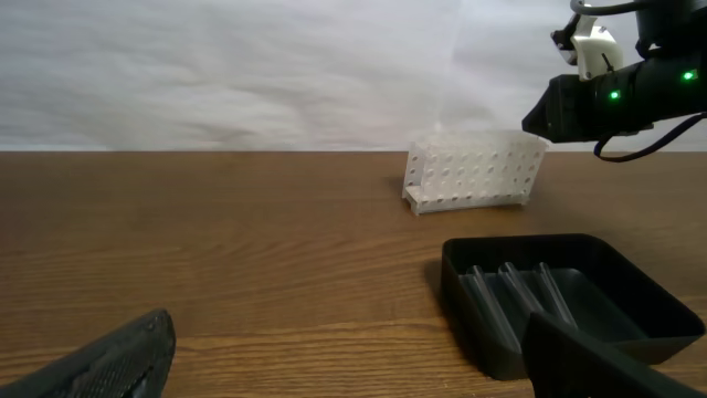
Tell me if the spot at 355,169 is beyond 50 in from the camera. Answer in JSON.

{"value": false}

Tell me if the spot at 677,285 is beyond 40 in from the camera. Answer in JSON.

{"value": false}

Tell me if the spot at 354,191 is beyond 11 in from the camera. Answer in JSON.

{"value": true}

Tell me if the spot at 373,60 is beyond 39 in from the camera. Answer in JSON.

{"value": false}

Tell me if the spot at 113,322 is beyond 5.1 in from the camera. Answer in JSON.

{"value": true}

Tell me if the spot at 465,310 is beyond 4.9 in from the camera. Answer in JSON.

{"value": true}

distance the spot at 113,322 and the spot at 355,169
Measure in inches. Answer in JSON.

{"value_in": 15.1}

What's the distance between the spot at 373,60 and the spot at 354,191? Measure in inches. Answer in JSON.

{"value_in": 8.8}

